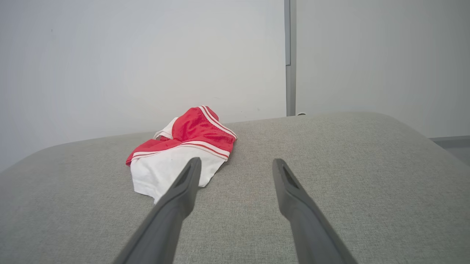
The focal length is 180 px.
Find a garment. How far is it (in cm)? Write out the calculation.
Position in the image: (183, 150)
Opposite edges: (137, 192), (224, 125)
Size in the image = √((224 - 137)² + (192 - 125)²) = 110 px
Physical size ≈ 18.5 cm
Distance from the camera = focal length · physical size / size in the image = 180 · 18.5 / 110 = 30.3 cm
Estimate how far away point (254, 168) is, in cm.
29.1
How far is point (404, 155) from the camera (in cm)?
27.6
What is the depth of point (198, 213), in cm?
23.4
